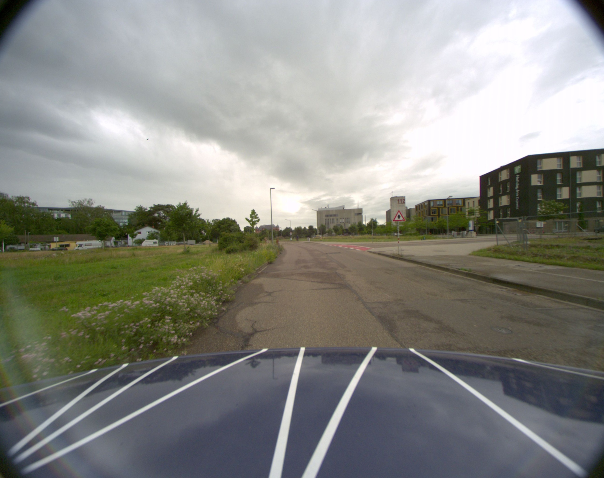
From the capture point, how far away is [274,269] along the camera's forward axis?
1167 cm

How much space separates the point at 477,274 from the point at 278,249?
16.0m

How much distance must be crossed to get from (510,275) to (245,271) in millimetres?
9468

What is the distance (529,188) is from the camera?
43853 millimetres

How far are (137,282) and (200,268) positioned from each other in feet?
11.2

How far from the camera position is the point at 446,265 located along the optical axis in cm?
1017

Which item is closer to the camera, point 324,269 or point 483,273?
point 483,273

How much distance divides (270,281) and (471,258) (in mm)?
11057

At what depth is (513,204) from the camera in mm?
48108

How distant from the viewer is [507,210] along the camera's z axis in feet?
163

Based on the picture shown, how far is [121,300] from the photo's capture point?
18.0ft

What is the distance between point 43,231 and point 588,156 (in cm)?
14985

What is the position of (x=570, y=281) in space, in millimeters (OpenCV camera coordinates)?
(7914, 1187, 6279)

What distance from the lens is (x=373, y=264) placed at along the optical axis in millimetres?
12255

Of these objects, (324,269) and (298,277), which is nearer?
(298,277)

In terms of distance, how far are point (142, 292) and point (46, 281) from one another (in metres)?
6.41

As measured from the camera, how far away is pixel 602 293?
504cm

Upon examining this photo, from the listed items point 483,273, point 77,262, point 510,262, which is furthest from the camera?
point 77,262

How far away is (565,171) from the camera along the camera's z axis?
42.5 m

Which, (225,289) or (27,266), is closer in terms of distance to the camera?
(225,289)

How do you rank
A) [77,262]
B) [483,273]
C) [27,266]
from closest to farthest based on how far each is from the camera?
[483,273] < [27,266] < [77,262]

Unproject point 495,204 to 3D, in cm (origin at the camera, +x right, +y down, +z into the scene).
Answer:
(4857, -929, 5364)

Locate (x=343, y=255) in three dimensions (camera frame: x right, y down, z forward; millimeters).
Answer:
(3578, 1243, 18839)
